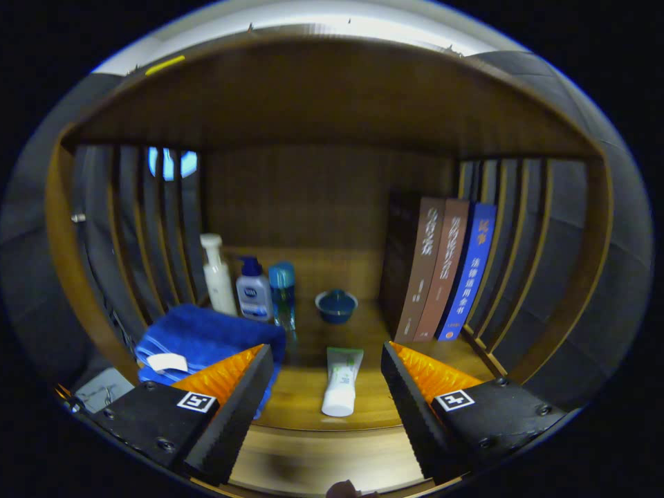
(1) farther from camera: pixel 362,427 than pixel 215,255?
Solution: No.
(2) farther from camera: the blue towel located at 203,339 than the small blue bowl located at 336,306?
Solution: No.
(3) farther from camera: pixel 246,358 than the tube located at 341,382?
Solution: No.
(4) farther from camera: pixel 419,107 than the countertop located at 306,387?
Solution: No.
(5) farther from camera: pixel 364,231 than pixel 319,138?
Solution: Yes.
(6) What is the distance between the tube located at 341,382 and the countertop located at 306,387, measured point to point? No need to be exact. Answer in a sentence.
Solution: The vector from the tube located at 341,382 to the countertop located at 306,387 has a length of 56 millimetres.
